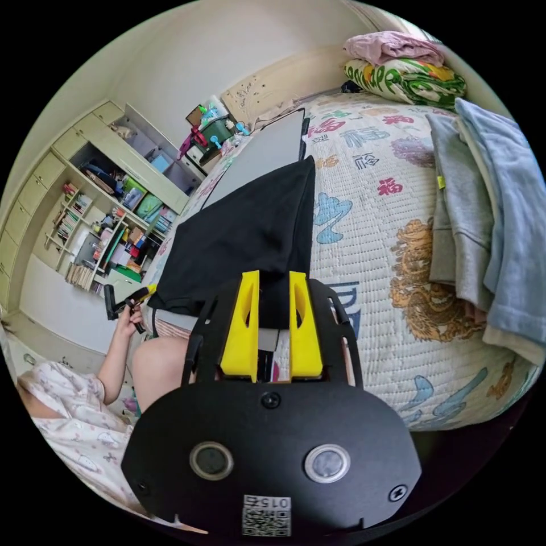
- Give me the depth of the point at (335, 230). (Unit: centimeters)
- around 25.1 cm
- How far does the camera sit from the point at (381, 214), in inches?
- around 8.5 in
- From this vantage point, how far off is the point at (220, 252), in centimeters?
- around 35.5 cm
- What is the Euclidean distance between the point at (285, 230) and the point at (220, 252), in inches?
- around 6.5 in
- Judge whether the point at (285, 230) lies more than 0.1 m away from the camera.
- yes
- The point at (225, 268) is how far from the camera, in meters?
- around 0.325 m
